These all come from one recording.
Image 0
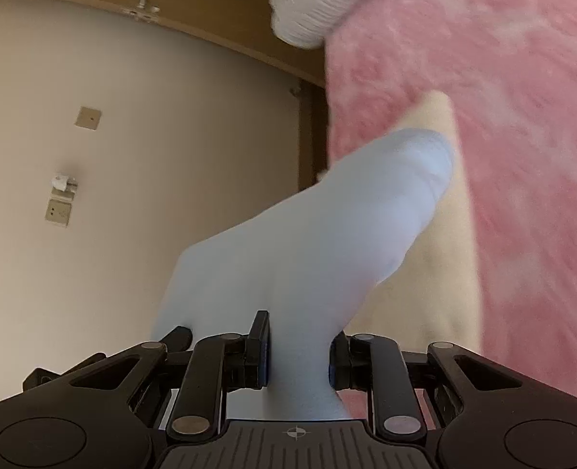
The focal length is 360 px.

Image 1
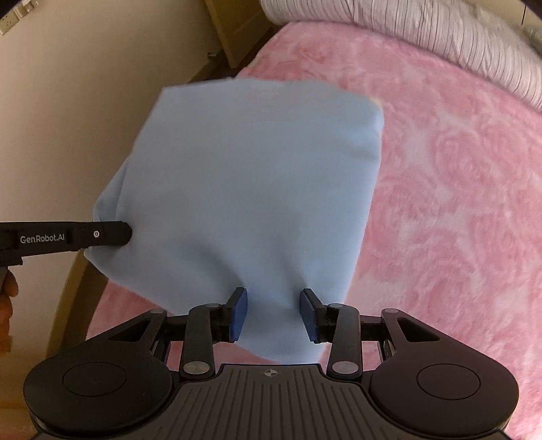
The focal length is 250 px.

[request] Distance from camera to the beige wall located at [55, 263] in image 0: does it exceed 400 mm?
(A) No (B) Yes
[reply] (B) Yes
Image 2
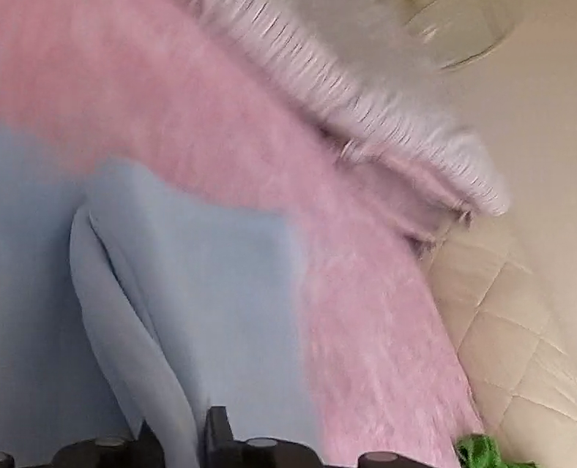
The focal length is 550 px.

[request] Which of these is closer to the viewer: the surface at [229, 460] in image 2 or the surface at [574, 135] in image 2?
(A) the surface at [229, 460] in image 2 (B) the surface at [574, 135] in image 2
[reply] (A) the surface at [229, 460] in image 2
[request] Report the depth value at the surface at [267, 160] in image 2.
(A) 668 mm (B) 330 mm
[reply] (A) 668 mm
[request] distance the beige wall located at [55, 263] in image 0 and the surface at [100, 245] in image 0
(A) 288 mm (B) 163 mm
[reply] (B) 163 mm
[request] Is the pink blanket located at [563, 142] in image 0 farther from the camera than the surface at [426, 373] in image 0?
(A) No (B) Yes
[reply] (B) Yes
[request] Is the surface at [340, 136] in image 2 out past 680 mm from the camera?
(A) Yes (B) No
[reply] (A) Yes
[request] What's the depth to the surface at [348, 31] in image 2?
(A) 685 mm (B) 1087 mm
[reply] (B) 1087 mm
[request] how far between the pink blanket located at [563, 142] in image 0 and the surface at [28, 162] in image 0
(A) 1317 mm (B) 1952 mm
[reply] (A) 1317 mm
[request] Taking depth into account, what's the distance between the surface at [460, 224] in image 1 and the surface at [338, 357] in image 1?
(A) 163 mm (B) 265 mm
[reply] (B) 265 mm
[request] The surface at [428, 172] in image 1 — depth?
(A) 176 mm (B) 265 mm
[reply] (B) 265 mm
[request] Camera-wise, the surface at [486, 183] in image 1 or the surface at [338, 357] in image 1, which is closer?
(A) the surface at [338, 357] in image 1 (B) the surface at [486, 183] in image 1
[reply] (A) the surface at [338, 357] in image 1
